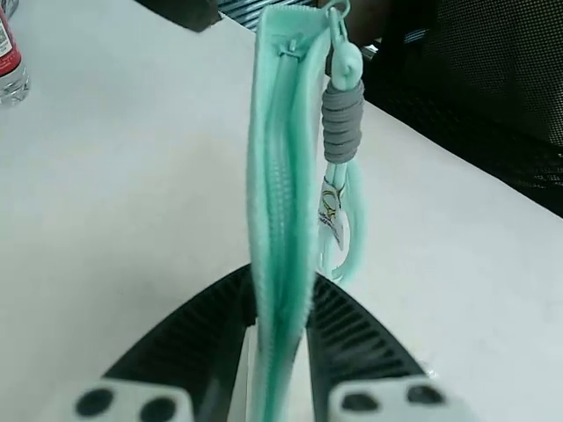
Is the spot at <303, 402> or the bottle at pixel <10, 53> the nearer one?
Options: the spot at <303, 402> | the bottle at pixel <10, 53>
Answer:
the spot at <303, 402>
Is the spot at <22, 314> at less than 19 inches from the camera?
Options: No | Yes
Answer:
Yes
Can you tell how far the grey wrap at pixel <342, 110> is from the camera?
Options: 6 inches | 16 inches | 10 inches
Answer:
6 inches
